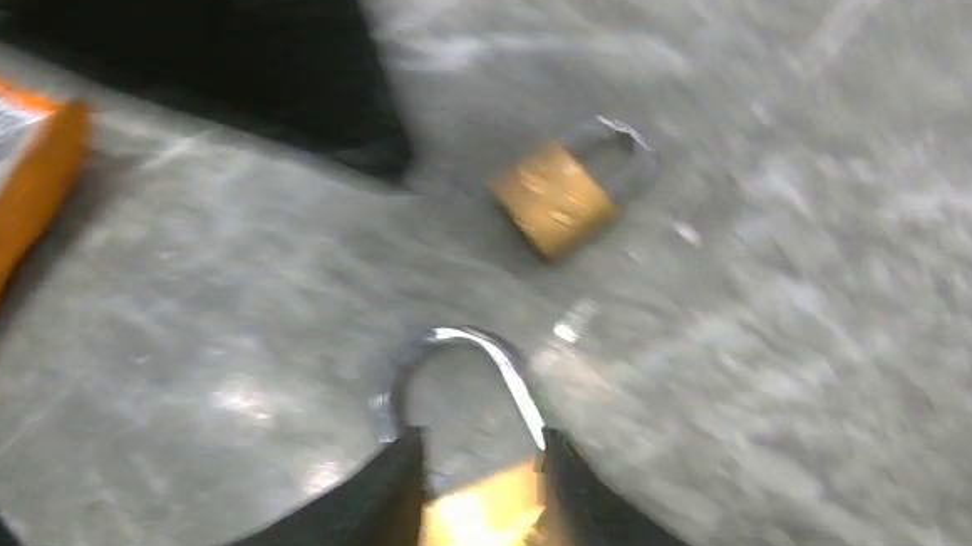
The brass padlock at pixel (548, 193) stays where it is. Does the curved silver steel shackle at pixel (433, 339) need to move up or down in the image to get there?
A: down B: up
-> B: up
Is a finger opening of 6.2 cm wide enough for the brass padlock?
A: Yes B: No
-> A: Yes
